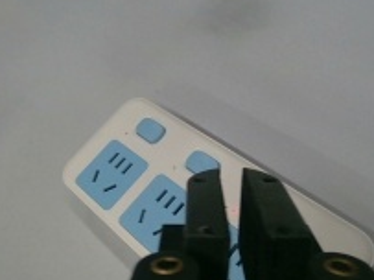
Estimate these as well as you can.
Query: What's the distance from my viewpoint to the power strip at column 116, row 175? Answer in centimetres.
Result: 22.1
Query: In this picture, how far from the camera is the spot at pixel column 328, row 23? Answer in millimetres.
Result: 267
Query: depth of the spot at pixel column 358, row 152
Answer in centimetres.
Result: 21.3
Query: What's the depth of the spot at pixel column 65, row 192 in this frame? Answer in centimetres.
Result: 26.6
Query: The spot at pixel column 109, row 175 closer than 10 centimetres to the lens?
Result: No
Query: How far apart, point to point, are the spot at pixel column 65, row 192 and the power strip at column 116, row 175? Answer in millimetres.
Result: 64
